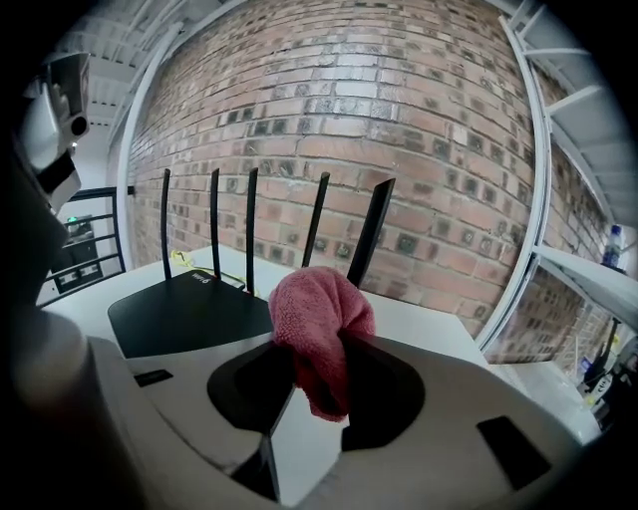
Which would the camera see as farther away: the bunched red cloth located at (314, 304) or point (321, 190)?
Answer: point (321, 190)
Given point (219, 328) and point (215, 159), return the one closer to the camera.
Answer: point (219, 328)
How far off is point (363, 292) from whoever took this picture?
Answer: 15.1 in
